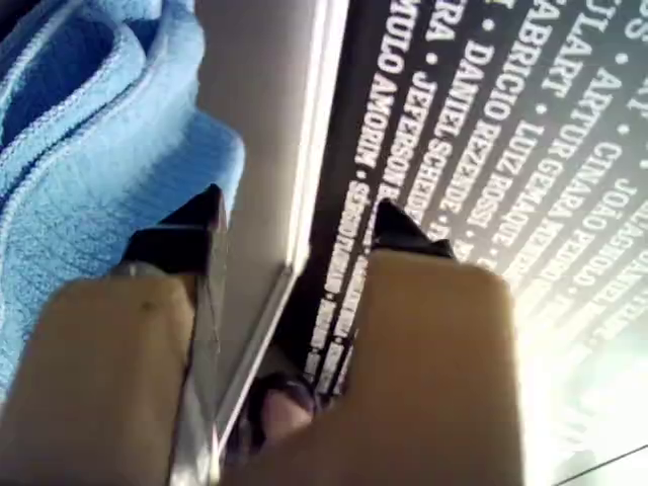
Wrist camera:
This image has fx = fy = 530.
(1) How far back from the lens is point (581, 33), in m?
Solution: Maybe 0.508 m.
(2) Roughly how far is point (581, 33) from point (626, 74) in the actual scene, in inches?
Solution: Best guess: 2.5 in.
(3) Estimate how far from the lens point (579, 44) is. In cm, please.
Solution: Its depth is about 51.6 cm.
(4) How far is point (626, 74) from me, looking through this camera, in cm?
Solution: The camera is 52.2 cm from point (626, 74).
